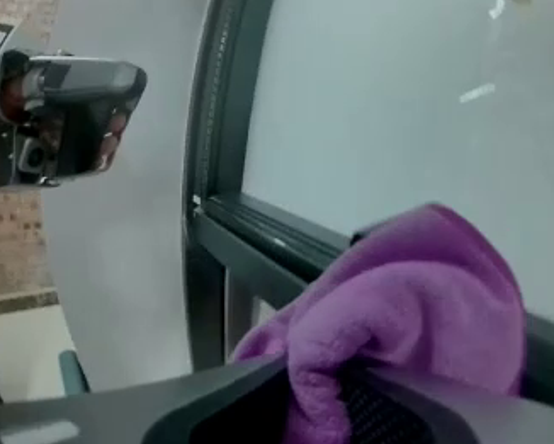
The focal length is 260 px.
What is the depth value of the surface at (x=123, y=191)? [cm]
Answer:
about 48 cm
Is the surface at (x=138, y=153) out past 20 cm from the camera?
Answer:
yes
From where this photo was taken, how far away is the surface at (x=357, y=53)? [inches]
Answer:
about 11 in
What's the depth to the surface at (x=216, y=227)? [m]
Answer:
about 0.45 m
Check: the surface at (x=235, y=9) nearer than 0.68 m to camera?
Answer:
yes
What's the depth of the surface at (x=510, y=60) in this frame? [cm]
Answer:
about 16 cm
